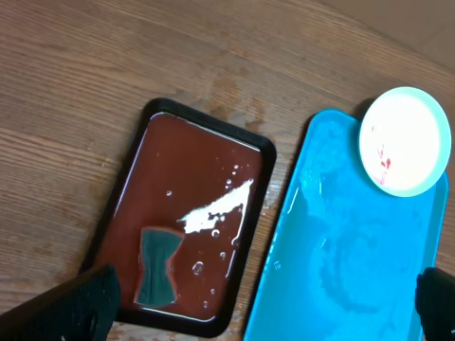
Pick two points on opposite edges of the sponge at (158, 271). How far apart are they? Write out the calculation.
True size ~ 10.1 cm
Opposite edges: (155, 307), (163, 227)
Apparent size = sqrt((163 - 155)**2 + (307 - 227)**2) = 80 px
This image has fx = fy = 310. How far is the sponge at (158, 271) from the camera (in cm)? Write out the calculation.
Depth = focal length * true size / apparent size = 310 * 10.1 / 80 = 39.1 cm
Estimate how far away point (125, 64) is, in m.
0.420
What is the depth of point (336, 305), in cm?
47.9
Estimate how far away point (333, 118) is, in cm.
51.7
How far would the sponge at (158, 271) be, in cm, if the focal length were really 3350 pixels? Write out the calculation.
Depth = focal length * true size / apparent size = 3350 * 10.1 / 80 = 422.9 cm
